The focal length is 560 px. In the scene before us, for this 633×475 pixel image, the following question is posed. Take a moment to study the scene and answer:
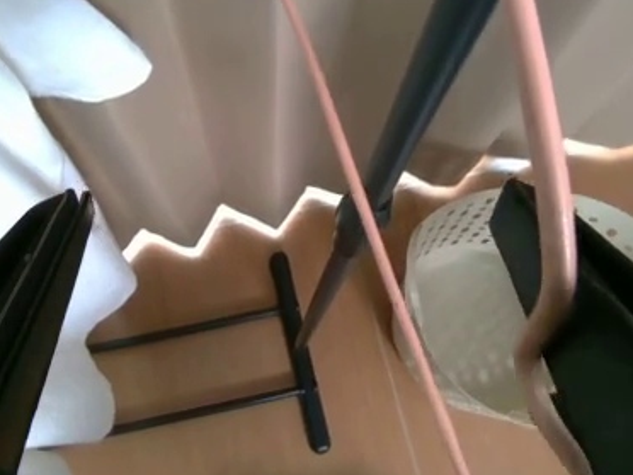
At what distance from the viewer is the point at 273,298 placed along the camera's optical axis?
1209 millimetres

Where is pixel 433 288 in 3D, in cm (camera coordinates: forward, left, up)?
(126.1, -25.1, -11.1)

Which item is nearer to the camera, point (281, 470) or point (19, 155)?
point (19, 155)

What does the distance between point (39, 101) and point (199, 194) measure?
479 mm

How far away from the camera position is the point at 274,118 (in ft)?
2.408

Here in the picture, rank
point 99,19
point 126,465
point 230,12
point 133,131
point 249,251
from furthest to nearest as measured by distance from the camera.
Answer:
1. point 249,251
2. point 126,465
3. point 133,131
4. point 230,12
5. point 99,19

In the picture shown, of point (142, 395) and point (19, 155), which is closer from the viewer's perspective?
point (19, 155)

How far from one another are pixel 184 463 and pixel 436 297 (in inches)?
24.85

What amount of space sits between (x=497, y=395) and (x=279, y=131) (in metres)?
0.755

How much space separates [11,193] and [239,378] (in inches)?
30.26

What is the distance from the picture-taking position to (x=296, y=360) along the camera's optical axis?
1.152 m

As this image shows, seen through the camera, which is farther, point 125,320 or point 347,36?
point 125,320

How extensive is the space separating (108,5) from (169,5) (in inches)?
4.15

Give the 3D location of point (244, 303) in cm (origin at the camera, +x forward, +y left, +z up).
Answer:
(119.6, 15.7, -14.3)

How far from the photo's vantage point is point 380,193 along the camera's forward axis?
0.337 meters

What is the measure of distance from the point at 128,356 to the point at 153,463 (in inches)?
8.52

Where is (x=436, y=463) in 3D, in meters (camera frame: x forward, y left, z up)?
(1.147, -0.235, -0.450)

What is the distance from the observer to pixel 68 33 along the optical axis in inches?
16.31

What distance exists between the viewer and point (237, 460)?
3.592ft

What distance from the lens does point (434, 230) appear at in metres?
1.050

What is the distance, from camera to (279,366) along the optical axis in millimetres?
1162

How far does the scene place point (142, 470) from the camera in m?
1.063

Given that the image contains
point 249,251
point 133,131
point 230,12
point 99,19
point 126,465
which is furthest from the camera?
point 249,251
